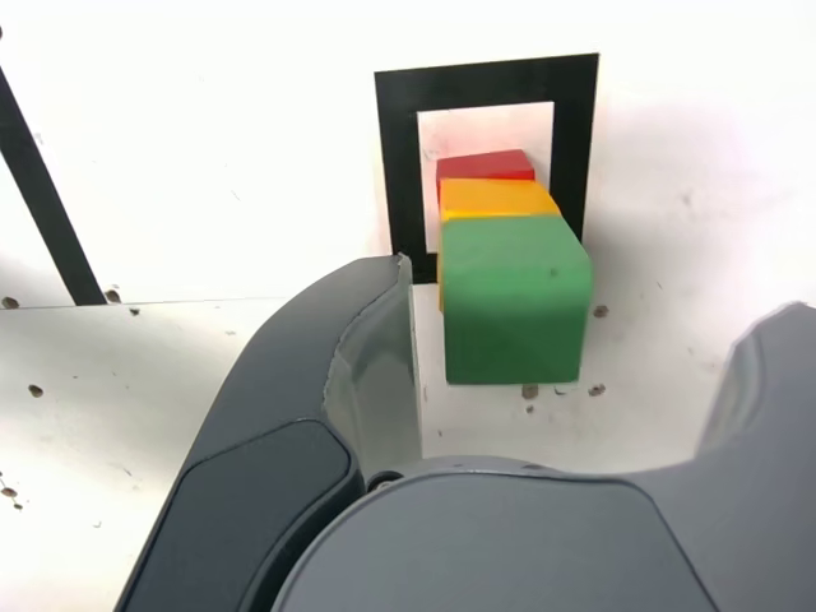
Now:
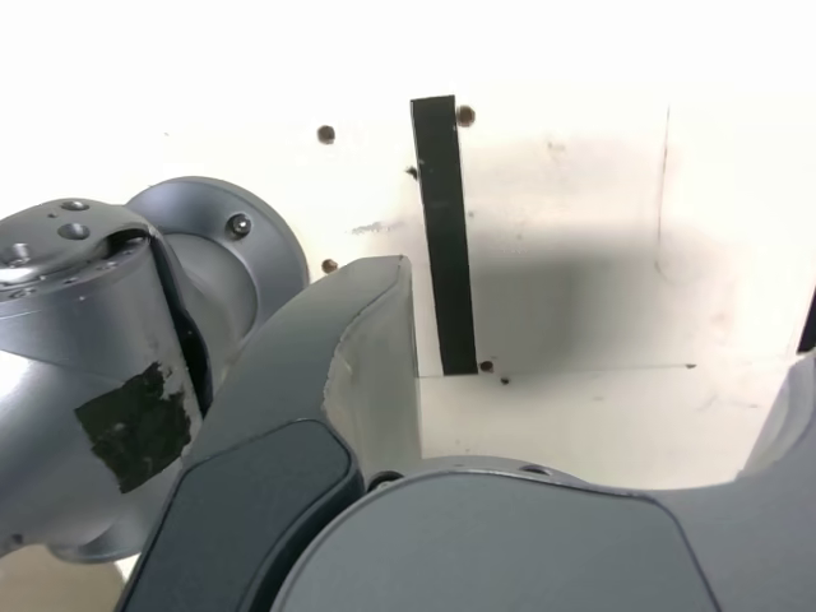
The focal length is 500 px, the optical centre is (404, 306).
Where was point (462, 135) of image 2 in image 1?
out of view
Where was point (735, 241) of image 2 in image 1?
[296, 166]
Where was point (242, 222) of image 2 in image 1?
out of view
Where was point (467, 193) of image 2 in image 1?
[25, 112]
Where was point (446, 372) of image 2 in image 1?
[78, 302]
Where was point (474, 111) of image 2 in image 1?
out of view
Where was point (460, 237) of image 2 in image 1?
[37, 160]
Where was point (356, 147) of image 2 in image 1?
out of view
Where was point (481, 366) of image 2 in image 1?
[107, 296]
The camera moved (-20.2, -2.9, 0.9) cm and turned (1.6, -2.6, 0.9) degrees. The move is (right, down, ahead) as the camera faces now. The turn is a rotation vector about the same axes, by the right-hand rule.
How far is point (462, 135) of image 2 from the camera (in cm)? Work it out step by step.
Match in image 1: out of view, so can't triangulate
Depth by eye ≈ 22.5 cm
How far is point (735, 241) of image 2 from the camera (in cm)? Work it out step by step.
Match in image 1: (296, 166)
Lens distortion: small
Corrected for the turn = (296, 166) rotated by (-1.6, 2.6, -0.9) degrees = (318, 184)
Disparity in x = 318 - 735 = -417 px
Pixels from centre = 318 - 404 = -86 px
Depth = (focal length · move right - pixels from centre · move ahead) / disparity = (500 · (-20.2) - (-86) · 0.9) / (-417) = (-10100 - (-77.4)) / (-417) = -10022.6 / (-417) = 24.0 cm
